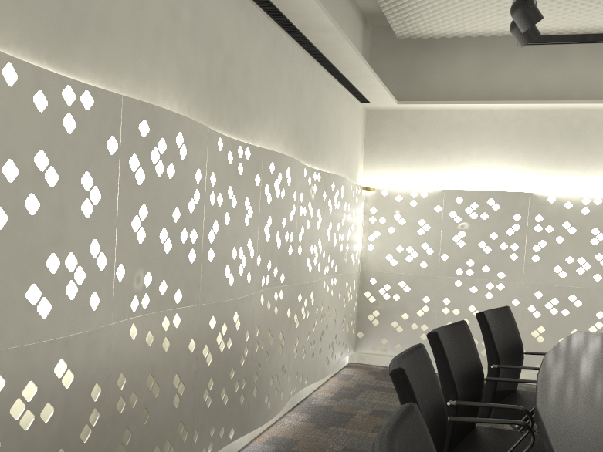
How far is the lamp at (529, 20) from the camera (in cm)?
289.8
